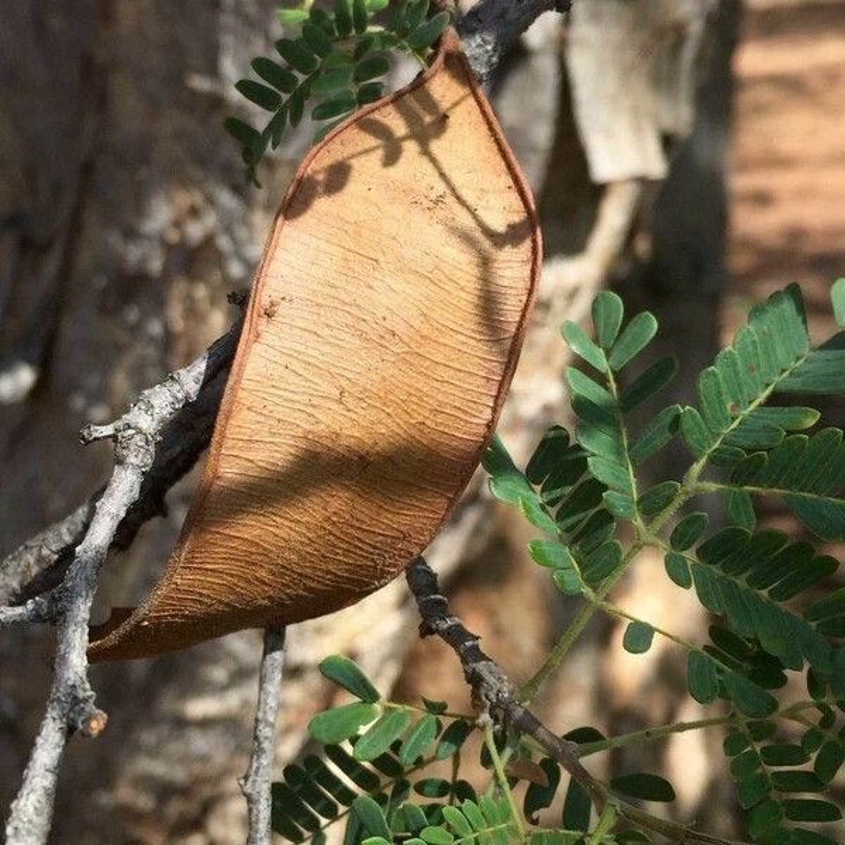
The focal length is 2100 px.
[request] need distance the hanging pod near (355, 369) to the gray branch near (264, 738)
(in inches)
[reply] 2 inches
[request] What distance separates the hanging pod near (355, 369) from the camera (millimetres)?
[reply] 276 millimetres
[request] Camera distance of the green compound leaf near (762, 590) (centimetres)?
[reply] 30 centimetres
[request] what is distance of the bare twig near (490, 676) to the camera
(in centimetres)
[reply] 30 centimetres
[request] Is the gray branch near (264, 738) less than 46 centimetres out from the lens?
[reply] Yep
